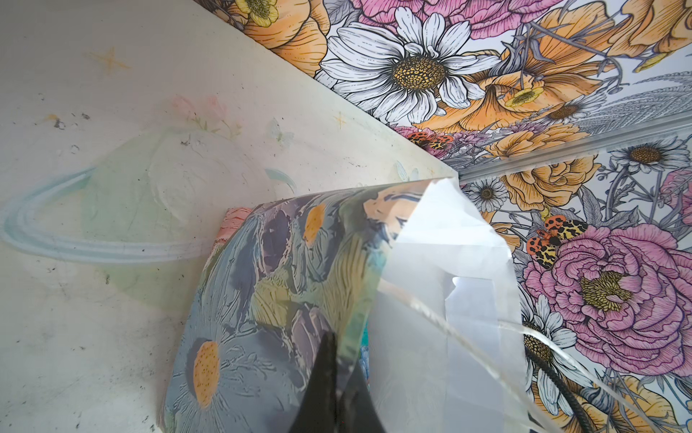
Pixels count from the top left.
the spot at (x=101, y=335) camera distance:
0.21 metres.
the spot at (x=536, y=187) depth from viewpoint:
0.77 metres.
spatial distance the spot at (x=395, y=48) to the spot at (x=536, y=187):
0.68 metres.
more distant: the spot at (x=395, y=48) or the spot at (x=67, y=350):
The spot at (x=395, y=48).
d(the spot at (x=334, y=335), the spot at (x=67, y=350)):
0.26 metres.
